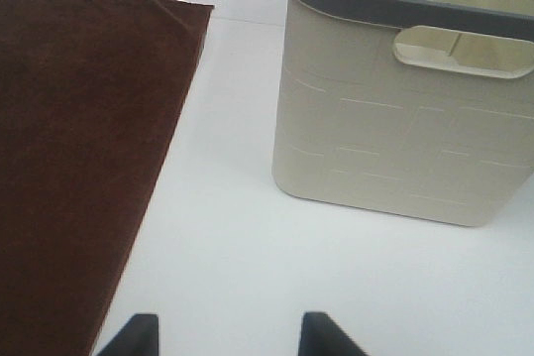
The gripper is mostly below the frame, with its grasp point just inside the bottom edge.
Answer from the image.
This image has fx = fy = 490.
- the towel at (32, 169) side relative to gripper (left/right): Left
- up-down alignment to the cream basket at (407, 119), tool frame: Up 0.4 inches
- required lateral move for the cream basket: Right
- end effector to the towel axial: 14.5 inches
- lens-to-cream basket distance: 14.4 inches
